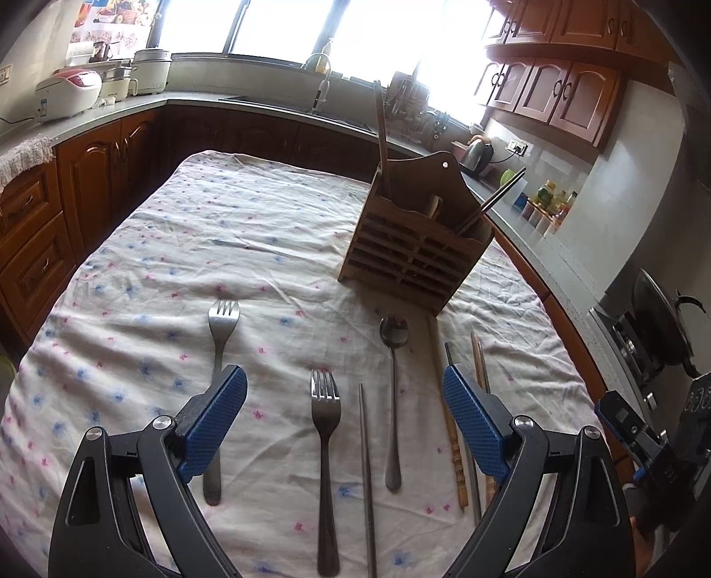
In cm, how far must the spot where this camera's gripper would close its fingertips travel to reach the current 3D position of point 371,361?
13.6

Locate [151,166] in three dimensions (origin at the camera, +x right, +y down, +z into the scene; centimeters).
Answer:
(-96.4, -63.2, 103.4)

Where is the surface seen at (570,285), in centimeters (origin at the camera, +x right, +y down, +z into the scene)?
(63.2, -1.7, 56.5)

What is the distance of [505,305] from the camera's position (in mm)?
434

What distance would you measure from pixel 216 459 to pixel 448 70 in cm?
227.9

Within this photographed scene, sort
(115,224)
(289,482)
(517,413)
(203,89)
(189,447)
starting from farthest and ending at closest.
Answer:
(203,89), (115,224), (517,413), (289,482), (189,447)

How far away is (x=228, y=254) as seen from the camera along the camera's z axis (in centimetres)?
30.4

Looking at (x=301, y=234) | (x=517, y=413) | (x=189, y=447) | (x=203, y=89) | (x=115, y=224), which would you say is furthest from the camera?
(x=203, y=89)

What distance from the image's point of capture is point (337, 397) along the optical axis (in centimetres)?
21.6

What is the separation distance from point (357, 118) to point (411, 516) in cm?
184.5

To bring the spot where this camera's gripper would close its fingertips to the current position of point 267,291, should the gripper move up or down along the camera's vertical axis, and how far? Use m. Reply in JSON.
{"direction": "up", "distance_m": 0.036}

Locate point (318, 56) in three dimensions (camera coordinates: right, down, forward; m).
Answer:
(-0.140, -1.420, 1.196)

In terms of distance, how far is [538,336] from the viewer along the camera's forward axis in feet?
1.318

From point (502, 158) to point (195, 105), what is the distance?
182.1cm

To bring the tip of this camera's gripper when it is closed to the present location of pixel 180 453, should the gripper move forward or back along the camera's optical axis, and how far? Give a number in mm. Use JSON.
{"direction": "back", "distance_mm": 70}

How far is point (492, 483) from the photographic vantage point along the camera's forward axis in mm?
185

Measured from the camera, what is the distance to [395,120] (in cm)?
139.3

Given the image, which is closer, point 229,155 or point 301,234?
point 301,234

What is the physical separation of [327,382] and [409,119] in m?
1.640

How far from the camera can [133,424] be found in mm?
138

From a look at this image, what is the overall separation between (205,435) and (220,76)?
6.625 ft

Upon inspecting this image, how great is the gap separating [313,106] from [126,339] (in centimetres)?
162.4

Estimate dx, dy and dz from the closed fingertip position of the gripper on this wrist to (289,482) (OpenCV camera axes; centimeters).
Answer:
(-3.6, 9.7, 2.4)

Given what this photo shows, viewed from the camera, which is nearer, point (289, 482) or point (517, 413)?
point (289, 482)

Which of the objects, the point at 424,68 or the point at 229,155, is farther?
the point at 424,68

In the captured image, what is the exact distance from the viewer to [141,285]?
22.5cm

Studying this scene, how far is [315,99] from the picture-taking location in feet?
4.358
